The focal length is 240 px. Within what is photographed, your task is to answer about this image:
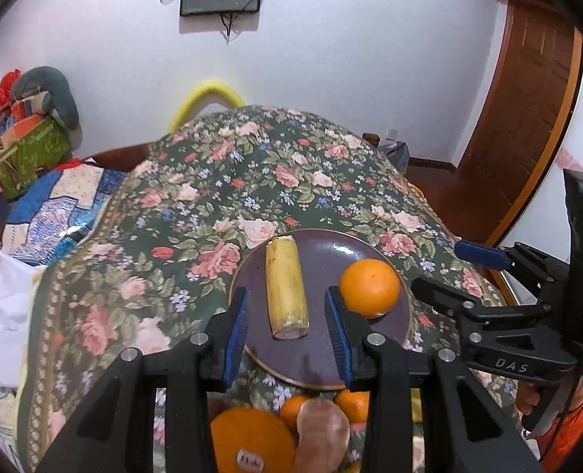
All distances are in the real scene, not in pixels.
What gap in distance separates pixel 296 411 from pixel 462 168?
237.6 centimetres

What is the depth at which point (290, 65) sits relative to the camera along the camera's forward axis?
1.084 m

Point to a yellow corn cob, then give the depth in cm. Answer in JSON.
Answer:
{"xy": [286, 287], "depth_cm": 22.3}

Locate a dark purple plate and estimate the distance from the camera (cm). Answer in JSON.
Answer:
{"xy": [316, 356], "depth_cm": 20.8}

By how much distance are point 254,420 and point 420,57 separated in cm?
186.8

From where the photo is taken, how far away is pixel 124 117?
3.366 ft

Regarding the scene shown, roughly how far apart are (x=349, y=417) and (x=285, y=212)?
282 mm

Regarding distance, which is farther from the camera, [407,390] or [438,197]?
[438,197]

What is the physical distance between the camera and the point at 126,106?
981 mm

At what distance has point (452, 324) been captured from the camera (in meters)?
0.244

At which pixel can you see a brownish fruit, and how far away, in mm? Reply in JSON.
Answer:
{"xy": [322, 430], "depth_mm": 136}

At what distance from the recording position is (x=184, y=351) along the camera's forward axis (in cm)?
6.6

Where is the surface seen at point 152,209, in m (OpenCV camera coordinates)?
(-0.231, -0.044, 0.351)

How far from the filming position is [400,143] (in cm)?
141.0

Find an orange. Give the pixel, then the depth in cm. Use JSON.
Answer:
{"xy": [369, 287], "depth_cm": 21.9}

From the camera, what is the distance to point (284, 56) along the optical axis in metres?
1.042

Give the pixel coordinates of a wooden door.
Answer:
(524, 98)

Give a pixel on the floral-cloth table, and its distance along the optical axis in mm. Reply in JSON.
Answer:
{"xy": [211, 199], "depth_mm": 365}

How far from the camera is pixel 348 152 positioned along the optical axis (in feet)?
1.694

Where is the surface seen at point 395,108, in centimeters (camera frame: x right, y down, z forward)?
(73.3, -89.2, 140.5)

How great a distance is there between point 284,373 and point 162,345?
11.6 cm

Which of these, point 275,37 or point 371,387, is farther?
point 275,37
